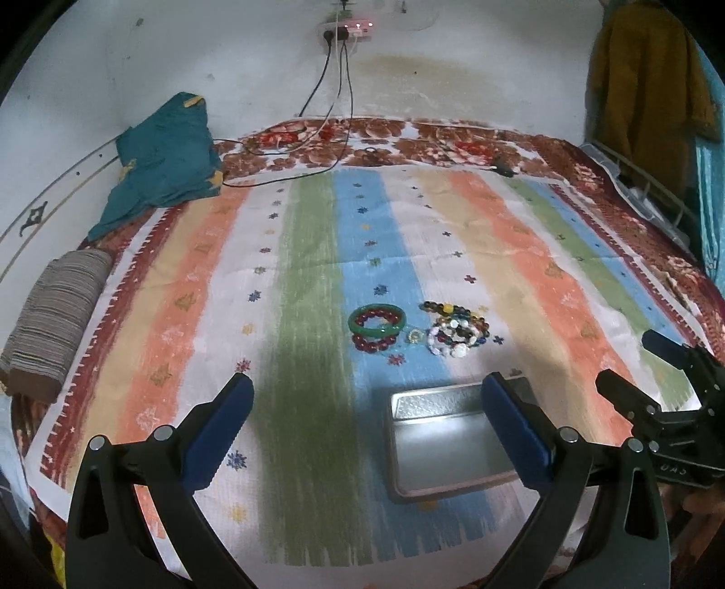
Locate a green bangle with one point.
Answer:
(377,318)

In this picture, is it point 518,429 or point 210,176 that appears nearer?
point 518,429

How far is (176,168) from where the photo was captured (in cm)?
62.0

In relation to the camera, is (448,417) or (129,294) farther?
(129,294)

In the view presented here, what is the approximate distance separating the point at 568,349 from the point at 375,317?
29.5 cm

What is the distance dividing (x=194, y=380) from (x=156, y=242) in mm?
418

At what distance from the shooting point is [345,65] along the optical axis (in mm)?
728

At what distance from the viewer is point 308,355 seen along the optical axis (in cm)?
32.6

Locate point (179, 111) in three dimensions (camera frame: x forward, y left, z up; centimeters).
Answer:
(67.4, 69.9, 69.6)

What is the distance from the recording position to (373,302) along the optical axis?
1.291ft

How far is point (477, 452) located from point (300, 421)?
0.620ft

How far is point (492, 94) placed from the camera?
81.7 centimetres

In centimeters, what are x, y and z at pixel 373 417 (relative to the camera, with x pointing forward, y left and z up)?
(27.6, -0.6, -12.5)

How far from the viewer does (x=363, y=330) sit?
333 mm

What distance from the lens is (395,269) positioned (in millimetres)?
440

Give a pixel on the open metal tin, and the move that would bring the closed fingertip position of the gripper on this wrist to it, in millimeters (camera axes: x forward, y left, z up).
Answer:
(442, 446), offset (118, -77, -116)

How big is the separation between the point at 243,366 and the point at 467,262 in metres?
0.378

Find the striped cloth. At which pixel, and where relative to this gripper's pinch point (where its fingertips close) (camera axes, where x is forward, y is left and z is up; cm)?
(317, 254), offset (33.3, 8.4, 11.1)

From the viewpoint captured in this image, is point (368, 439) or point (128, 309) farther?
point (128, 309)

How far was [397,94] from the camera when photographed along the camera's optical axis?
82.7 cm
